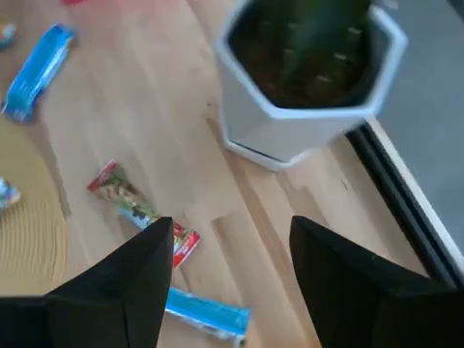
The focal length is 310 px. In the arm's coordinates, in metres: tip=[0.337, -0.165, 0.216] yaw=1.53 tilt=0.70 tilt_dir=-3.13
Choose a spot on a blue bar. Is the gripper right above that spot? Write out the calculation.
Blue bar: at (207, 314)
Where the gripper would land: (221, 263)
Error right in the picture ≈ -0.014 m
Error up in the picture ≈ -0.046 m
Picture right, in the arm's axes = (cos(yaw), sin(yaw)) = (cos(1.53), sin(1.53)) = (0.041, 0.999)
Picture up, in the arm's axes = (-sin(yaw), cos(yaw)) = (-0.999, 0.041)
Move = error right × picture right + error up × picture up = -0.014 × (0.041, 0.999) + (-0.046) × (-0.999, 0.041) = (0.045, -0.016) m
New position = tip + move = (0.337, -0.165) + (0.045, -0.016) = (0.382, -0.181) m
Length of the move = √(0.045² + (-0.016)²) = 0.048 m
Lined up (within 0.02 m)? 0.048 ≥ 0.02, so no
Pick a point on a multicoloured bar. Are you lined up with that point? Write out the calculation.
Multicoloured bar: at (141, 208)
Where the gripper would land: (221, 263)
Error right in the picture ≈ -0.082 m
Error up in the picture ≈ 0.055 m
Picture right, in the arm's axes = (cos(yaw), sin(yaw)) = (cos(1.53), sin(1.53)) = (0.041, 0.999)
Picture up, in the arm's axes = (-sin(yaw), cos(yaw)) = (-0.999, 0.041)
Move = error right × picture right + error up × picture up = -0.082 × (0.041, 0.999) + 0.055 × (-0.999, 0.041) = (-0.058, -0.080) m
New position = tip + move = (0.337, -0.165) + (-0.058, -0.080) = (0.279, -0.245) m
Length of the move = √((-0.058)² + (-0.080)²) = 0.099 m
Lined up (within 0.02 m)? 0.099 ≥ 0.02, so no
